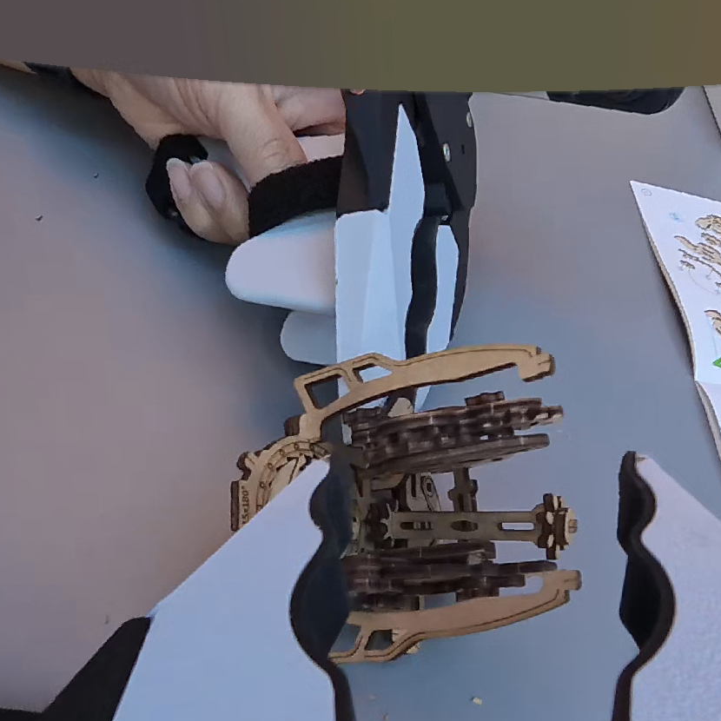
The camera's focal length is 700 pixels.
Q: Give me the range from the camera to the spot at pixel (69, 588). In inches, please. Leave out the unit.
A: 7.9
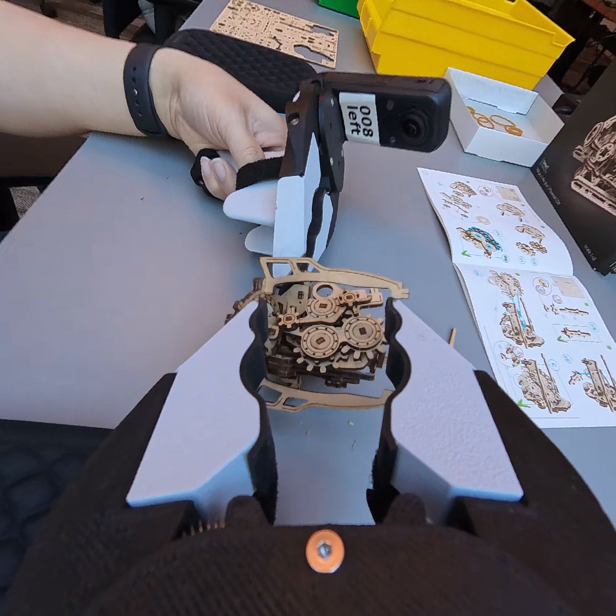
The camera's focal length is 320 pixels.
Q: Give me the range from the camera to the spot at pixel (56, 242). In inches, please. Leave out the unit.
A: 9.2
